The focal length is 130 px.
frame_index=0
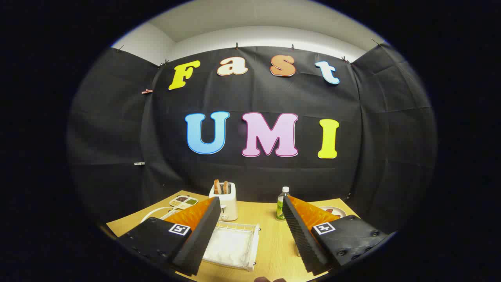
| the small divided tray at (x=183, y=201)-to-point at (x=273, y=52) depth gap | 146 millimetres |
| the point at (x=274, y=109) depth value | 769 millimetres |
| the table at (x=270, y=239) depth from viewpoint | 381 millimetres |
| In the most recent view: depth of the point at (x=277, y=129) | 767 millimetres |
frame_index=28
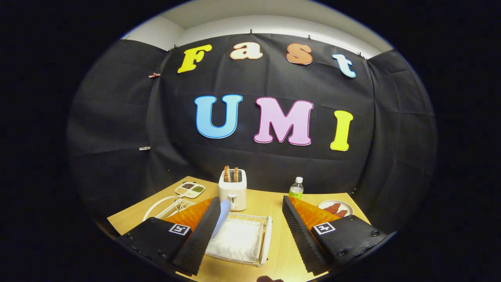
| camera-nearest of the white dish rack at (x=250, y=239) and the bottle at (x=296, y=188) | the white dish rack |
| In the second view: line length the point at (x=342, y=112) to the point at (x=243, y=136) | 686 millimetres |
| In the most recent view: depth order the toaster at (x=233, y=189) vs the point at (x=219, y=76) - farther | the point at (x=219, y=76) |
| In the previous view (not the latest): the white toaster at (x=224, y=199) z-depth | 479 millimetres |
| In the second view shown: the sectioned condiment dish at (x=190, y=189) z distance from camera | 621 millimetres |
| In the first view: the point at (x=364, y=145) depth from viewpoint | 739 millimetres |
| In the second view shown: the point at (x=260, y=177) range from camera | 779 millimetres |
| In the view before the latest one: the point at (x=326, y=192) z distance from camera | 779 millimetres |
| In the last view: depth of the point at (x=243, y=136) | 743 millimetres |
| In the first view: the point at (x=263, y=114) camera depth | 769 millimetres |
